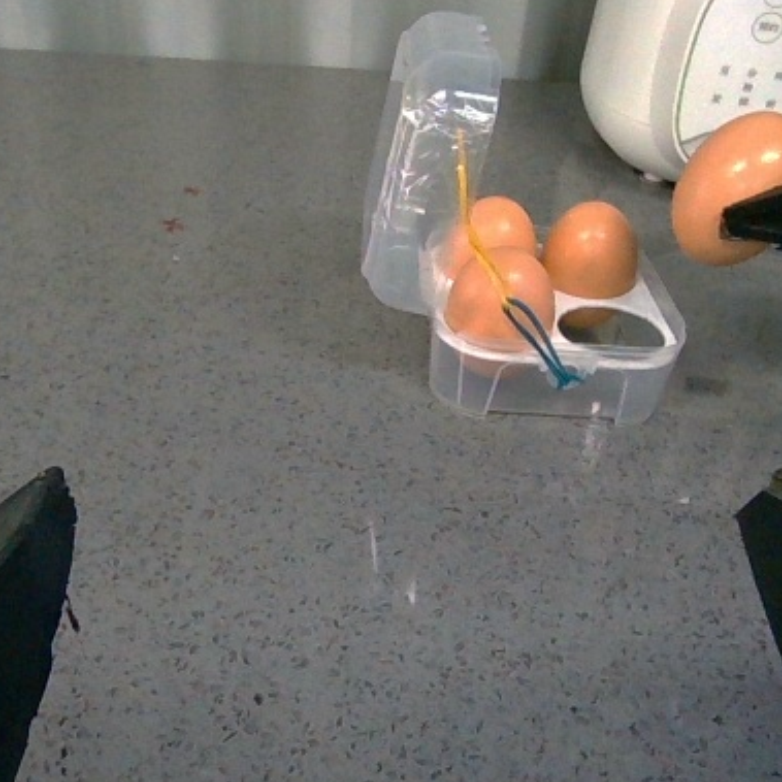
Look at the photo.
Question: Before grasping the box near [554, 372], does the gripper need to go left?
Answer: no

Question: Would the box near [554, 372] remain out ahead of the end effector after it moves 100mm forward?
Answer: yes

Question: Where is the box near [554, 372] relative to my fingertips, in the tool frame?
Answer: right 73mm, down 99mm, forward 179mm

